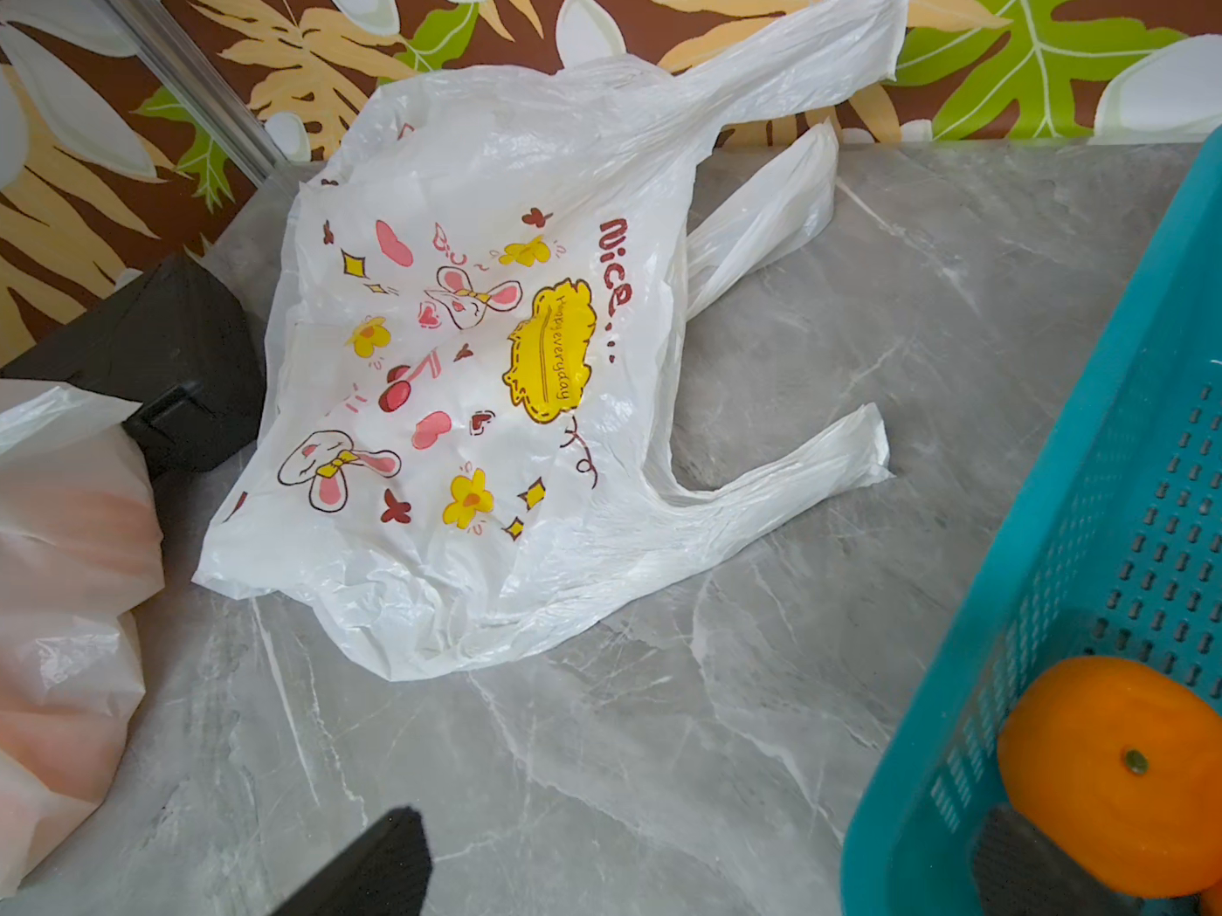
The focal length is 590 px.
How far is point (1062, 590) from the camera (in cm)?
24.6
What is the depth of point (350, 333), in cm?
44.1
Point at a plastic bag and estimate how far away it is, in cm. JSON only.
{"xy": [459, 499], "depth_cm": 37.8}
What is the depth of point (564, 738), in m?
0.304
